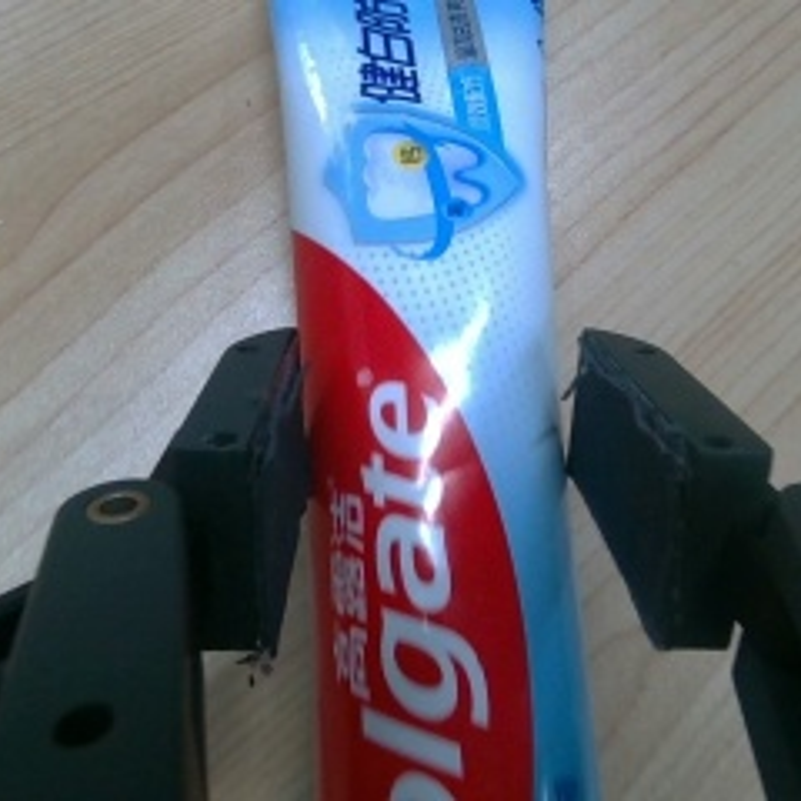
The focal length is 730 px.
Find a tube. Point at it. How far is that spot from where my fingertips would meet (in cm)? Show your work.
Where the fingertips would meet: at (458, 413), depth ≈ 11.2 cm
Tube: at (455, 719), depth ≈ 9.0 cm
Ahead = object depth - fingertip depth = 9.0 - 11.2 = -2.2 cm
Right of the fingertips ≈ -0.2 cm
Down from the fingertips ≈ 3.8 cm
Straight-line distance = √(ahead² + right² + down²) = √((-2.2)² + (-0.2)² + 3.8²) = 4.4 cm
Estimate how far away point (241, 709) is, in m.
0.118
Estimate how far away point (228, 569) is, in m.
0.079
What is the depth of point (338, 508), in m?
0.096
